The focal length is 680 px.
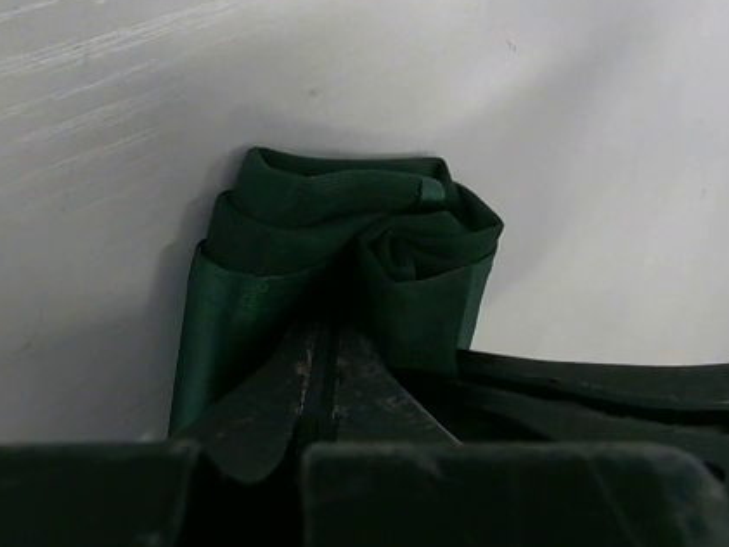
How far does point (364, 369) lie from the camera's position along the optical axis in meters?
0.106

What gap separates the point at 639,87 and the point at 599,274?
7.2cm

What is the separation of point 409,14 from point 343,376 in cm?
7.9

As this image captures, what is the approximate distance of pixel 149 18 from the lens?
0.337 feet

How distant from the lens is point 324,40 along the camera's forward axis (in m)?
0.127

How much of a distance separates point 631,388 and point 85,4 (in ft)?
0.375

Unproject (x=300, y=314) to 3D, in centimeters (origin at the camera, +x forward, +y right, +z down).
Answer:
(13.4, -1.3, 0.8)

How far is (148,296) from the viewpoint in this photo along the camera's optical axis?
12.3cm

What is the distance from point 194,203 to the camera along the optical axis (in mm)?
122

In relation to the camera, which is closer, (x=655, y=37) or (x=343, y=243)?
(x=343, y=243)

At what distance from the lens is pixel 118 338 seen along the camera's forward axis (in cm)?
12.3

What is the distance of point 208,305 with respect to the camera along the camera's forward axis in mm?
123

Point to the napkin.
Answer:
(345, 231)

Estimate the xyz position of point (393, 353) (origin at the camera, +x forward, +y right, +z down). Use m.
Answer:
(0.138, 0.006, 0.016)

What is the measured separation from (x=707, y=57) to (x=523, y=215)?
110 millimetres

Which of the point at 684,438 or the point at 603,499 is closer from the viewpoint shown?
the point at 603,499

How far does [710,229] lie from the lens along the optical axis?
1.075 ft

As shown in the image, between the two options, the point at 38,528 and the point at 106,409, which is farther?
the point at 106,409
